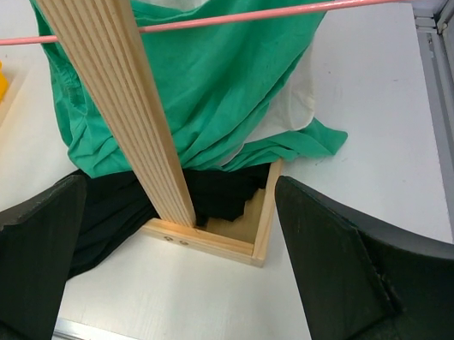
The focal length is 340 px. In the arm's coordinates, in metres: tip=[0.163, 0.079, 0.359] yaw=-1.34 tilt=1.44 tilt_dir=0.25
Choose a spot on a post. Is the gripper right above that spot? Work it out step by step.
Post: pixel (111, 78)
Where the gripper would land: (221, 296)
Error right in the image ≈ -0.046 m
Error up in the image ≈ 0.082 m
Image right, in the arm's axes = (cos(yaw), sin(yaw)) = (cos(-1.34), sin(-1.34)) = (0.229, -0.973)
Image up, in the arm's axes = (-sin(yaw), cos(yaw)) = (0.973, 0.229)
Move = error right × image right + error up × image up = -0.046 × (0.229, -0.973) + 0.082 × (0.973, 0.229) = (0.069, 0.064) m
Goal = tip + move = (0.163, 0.079) + (0.069, 0.064) = (0.232, 0.143) m
Distance to move = √(0.069² + 0.064²) = 0.094 m
Lined up (within 0.02 m)? 0.094 ≥ 0.02, so no
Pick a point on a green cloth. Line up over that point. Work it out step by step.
Green cloth: pixel (231, 78)
Where the gripper would land: (221, 296)
Error right in the image ≈ 0.033 m
Error up in the image ≈ 0.162 m
Image right, in the arm's axes = (cos(yaw), sin(yaw)) = (cos(-1.34), sin(-1.34)) = (0.229, -0.973)
Image up, in the arm's axes = (-sin(yaw), cos(yaw)) = (0.973, 0.229)
Move = error right × image right + error up × image up = 0.033 × (0.229, -0.973) + 0.162 × (0.973, 0.229) = (0.165, 0.005) m
Goal = tip + move = (0.163, 0.079) + (0.165, 0.005) = (0.328, 0.084) m
Distance to move = √(0.165² + 0.005²) = 0.165 m
Lined up to begin with (within 0.02 m)? 0.165 ≥ 0.02, so no
